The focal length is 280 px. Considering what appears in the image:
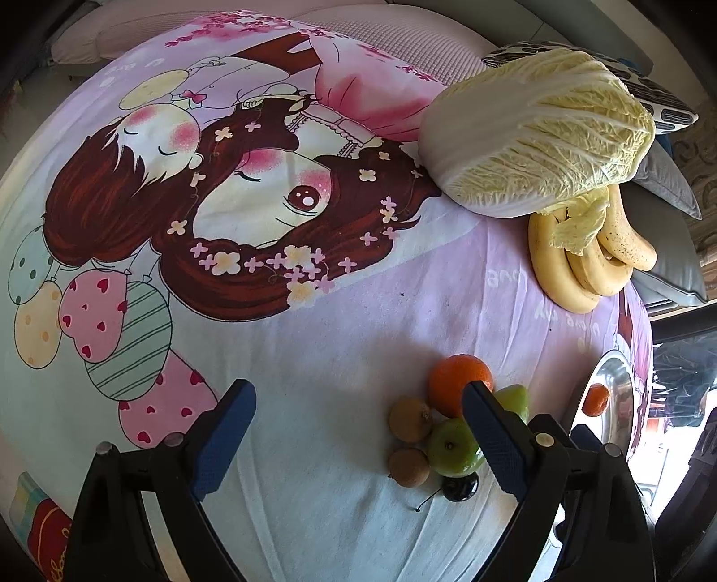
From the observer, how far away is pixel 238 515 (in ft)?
0.367

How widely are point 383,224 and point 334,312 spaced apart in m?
0.068

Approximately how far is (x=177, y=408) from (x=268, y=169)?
0.155 m

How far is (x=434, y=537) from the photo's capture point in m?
0.139

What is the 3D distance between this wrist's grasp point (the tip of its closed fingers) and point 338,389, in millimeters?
21

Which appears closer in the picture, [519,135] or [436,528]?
[519,135]

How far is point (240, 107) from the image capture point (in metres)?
0.152

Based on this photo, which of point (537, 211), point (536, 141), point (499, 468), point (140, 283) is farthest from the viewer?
point (537, 211)

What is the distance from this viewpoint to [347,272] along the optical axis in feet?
0.526

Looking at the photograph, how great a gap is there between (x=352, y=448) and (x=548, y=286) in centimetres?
21.1

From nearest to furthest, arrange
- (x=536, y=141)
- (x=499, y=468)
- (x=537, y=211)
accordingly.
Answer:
1. (x=499, y=468)
2. (x=536, y=141)
3. (x=537, y=211)

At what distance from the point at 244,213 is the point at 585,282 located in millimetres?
281

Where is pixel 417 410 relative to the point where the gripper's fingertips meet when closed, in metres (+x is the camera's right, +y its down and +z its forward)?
(0.033, 0.021, 0.009)

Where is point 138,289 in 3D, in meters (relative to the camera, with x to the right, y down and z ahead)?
(-0.127, -0.010, 0.122)

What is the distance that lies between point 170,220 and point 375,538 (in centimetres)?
24.0

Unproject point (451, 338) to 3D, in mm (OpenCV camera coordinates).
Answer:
(62, 20, 173)

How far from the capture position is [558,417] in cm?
19.1

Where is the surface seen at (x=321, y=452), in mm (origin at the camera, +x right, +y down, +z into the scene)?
(-20, 80, 136)

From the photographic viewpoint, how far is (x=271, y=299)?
145mm

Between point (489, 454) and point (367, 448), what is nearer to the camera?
point (489, 454)

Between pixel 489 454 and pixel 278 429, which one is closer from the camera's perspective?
pixel 489 454

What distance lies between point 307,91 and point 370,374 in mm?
227

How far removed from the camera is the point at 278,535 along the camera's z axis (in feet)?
0.377

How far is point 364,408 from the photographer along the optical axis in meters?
0.148

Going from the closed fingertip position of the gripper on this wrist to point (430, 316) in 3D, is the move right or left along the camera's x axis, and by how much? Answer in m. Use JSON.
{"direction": "right", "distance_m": 0.047}

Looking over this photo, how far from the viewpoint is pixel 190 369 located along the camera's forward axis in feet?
0.409

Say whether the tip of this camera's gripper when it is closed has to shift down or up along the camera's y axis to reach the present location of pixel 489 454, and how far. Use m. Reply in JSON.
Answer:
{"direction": "down", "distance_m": 0.018}
